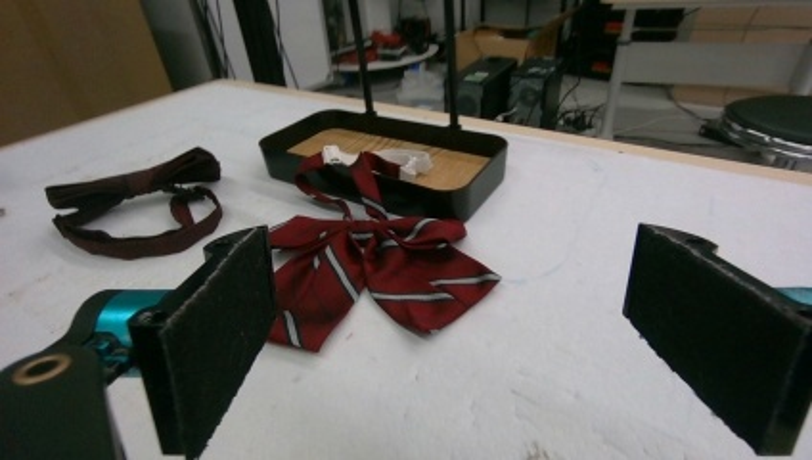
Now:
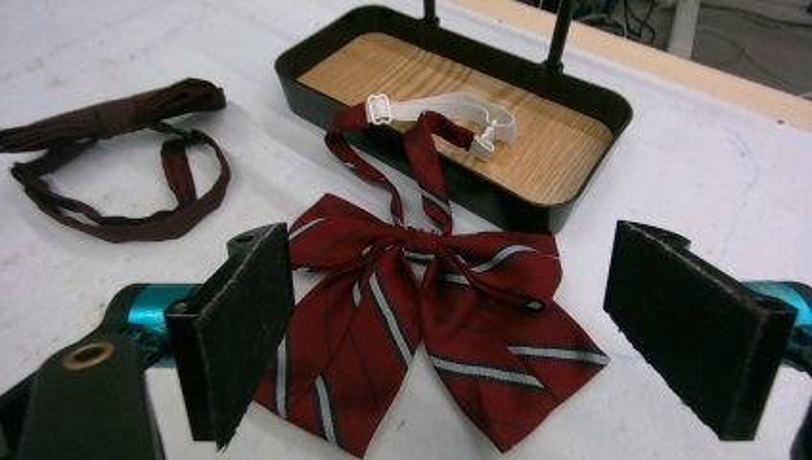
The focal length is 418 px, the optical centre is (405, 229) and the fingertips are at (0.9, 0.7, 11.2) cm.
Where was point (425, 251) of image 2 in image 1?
[366, 231]
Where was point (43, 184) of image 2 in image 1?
[76, 226]
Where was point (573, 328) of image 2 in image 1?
[474, 264]
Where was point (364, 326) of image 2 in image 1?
[322, 280]
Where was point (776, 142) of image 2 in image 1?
[618, 162]
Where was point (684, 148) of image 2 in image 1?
[556, 170]
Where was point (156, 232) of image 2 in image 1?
[163, 248]
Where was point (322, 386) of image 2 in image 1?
[289, 315]
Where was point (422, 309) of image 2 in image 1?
[365, 266]
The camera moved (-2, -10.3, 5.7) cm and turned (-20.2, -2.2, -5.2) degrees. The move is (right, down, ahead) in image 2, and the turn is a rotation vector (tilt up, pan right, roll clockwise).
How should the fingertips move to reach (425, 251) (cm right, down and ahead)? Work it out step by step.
Same point in image 1: (366, 231)
Lens distortion: small
Without the rotation = (366, 231) rotated by (20.2, 2.2, 5.2) degrees = (387, 75)
Shift in y = 75 - 251 = -176 px
Pixels from centre = 75 - 229 = -154 px
Depth = (focal length * move down - pixels from centre * move ahead) / shift = (418 * (-10.3) - (-154) * 5.7) / (-176) = (-4305.4 - (-877.8)) / (-176) = -3427.6 / (-176) = 19.5 cm
Right of the camera = (x - centre x) * depth / focal length = (425 - 405) * 19.5 / 418 = 0.9 cm
Down from the camera = (y - centre y) * depth / focal length = (251 - 229) * 19.5 / 418 = 1.0 cm
Offset = (right, down, depth) - fingertips = (0.9, 1.0, 19.5) - (0.9, 0.7, 11.2) = (0.0, 0.3, 8.3) cm
Between the fingers? no
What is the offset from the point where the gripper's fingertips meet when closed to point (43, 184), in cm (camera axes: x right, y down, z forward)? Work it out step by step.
Same point in image 1: (76, 226)
Lens distortion: small
Without the rotation = (76, 226) rotated by (20.2, 2.2, 5.2) degrees = (85, 43)
Shift in y = 43 - 184 = -141 px
Pixels from centre = 43 - 229 = -186 px
Depth = (focal length * move down - pixels from centre * move ahead) / shift = (418 * (-10.3) - (-186) * 5.7) / (-141) = (-4305.4 - (-1060.2)) / (-141) = -3245.2 / (-141) = 23.0 cm
Right of the camera ≈ -20.2 cm
Down from the camera ≈ -2.5 cm
Offset = (right, down, depth) - fingertips = (-20.2, -2.5, 23.0) - (0.9, 0.7, 11.2) = (-21.1, -3.2, 11.8) cm
Between the fingers? no
